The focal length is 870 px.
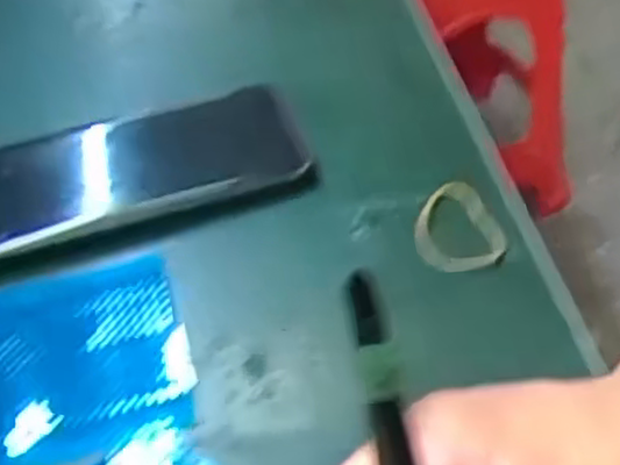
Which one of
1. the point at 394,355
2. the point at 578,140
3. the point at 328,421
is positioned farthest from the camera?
the point at 578,140

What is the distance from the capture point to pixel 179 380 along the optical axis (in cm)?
33.1

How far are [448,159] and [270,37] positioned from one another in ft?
0.510

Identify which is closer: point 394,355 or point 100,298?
point 394,355

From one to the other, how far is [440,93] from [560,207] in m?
1.069

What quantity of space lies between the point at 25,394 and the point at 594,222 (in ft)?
4.205

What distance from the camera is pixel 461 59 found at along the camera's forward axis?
1539mm

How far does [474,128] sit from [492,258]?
9.3cm

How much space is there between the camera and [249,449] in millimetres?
313

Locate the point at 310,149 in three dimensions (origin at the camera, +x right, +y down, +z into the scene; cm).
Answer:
(0.0, -3.9, 41.3)

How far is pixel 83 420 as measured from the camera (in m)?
0.323

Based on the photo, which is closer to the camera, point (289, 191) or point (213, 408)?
point (213, 408)

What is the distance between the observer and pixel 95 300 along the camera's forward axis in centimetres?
35.9

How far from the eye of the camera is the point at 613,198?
1450 mm

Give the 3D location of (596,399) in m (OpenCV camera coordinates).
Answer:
(0.078, 0.045, 0.240)

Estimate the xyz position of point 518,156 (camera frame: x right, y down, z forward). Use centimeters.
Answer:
(32.9, -12.1, 139.3)

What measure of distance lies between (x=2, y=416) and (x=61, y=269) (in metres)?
0.072

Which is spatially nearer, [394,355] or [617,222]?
[394,355]

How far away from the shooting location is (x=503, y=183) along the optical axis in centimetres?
39.8

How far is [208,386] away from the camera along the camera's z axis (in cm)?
33.0

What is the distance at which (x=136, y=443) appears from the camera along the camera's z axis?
1.037 ft

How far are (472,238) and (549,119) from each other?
3.441 feet

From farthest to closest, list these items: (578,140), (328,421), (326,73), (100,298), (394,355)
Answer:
(578,140), (326,73), (100,298), (328,421), (394,355)
